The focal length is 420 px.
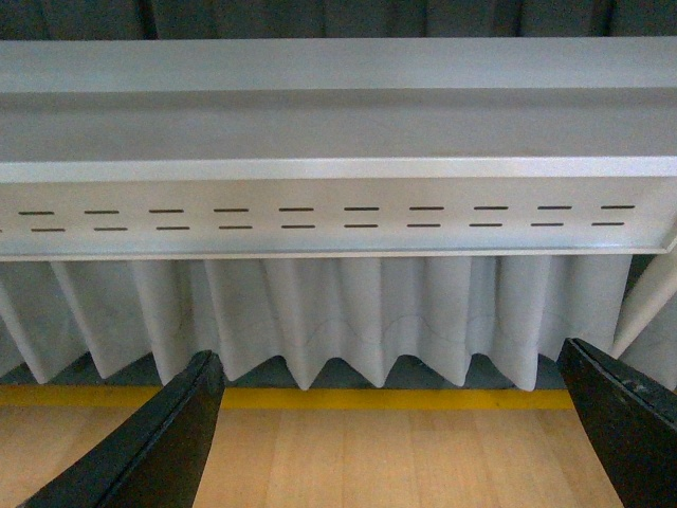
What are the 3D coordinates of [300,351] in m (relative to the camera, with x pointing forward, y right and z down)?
(0.755, -0.068, 0.166)

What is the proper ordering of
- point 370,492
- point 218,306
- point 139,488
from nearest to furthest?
point 139,488
point 370,492
point 218,306

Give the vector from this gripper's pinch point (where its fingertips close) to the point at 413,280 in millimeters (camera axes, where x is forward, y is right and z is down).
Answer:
(680, 129, 18)

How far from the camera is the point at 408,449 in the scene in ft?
2.35

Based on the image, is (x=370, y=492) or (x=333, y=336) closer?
(x=370, y=492)

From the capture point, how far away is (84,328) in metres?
0.77

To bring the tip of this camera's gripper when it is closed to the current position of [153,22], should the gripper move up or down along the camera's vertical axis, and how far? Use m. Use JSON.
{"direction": "up", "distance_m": 0.342}

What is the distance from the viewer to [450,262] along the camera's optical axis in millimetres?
718

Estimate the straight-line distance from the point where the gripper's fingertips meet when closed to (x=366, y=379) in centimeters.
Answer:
70.4

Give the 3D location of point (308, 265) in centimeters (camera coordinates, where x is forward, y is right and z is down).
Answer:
(76.5, -5.5, 1.1)

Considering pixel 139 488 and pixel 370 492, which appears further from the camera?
pixel 370 492

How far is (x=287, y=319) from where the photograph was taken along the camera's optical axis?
77.8cm

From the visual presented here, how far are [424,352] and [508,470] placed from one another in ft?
0.75

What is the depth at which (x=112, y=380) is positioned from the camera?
0.74m

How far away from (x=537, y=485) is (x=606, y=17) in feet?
2.26

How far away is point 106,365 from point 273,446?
31.8cm

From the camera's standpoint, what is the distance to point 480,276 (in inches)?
30.16

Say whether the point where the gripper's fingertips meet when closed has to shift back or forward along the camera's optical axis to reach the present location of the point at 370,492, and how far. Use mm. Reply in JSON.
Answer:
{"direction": "forward", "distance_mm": 555}

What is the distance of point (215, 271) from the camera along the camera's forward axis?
0.73 meters

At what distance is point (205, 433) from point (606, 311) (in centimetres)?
77.1

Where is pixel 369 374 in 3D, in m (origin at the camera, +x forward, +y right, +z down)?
(0.739, 0.054, 0.202)

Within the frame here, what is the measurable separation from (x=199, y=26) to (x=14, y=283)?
63.5cm

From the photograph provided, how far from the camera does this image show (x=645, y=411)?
72mm

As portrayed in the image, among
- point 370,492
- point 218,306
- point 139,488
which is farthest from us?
point 218,306

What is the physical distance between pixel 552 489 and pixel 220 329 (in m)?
0.61

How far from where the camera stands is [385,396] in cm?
75.8

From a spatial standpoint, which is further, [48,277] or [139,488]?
[48,277]
